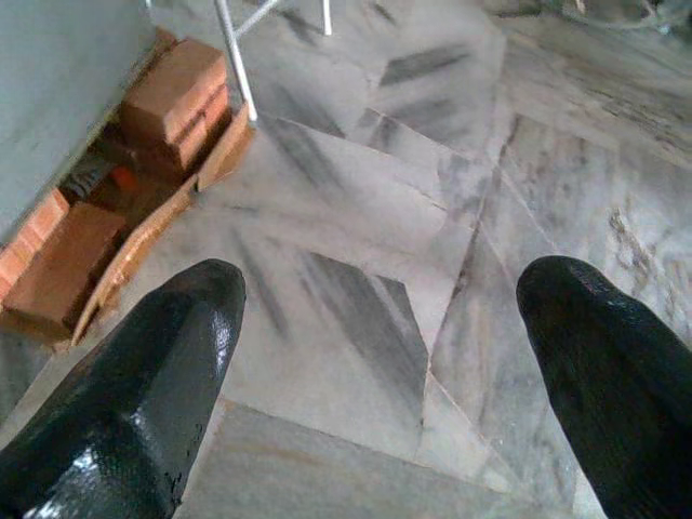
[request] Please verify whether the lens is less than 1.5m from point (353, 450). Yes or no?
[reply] Yes.
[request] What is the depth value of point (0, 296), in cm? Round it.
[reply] 67cm.
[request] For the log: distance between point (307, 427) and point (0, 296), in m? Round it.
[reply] 0.52m.
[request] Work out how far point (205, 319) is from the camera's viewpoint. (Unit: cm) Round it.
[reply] 8cm.
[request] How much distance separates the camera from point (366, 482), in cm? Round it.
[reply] 71cm.
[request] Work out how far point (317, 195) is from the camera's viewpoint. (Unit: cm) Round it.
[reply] 96cm.
